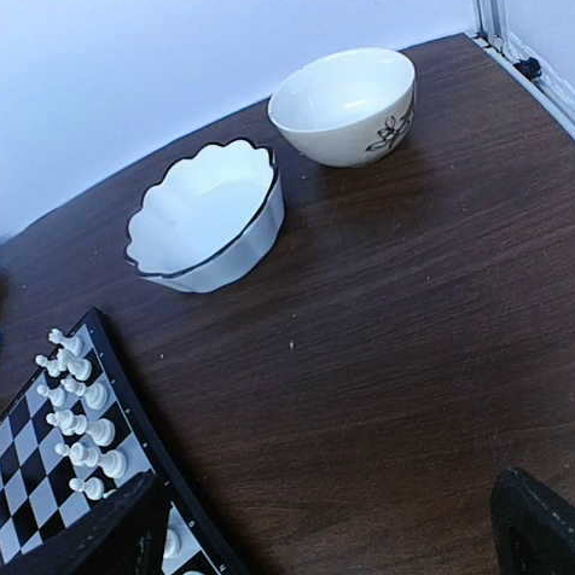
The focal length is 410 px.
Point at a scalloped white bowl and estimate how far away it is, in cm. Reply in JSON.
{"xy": [205, 226], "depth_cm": 33.6}
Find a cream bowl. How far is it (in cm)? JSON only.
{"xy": [343, 104], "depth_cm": 33.4}
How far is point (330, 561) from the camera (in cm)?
18.0
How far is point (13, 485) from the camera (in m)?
0.249
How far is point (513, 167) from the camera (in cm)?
27.6
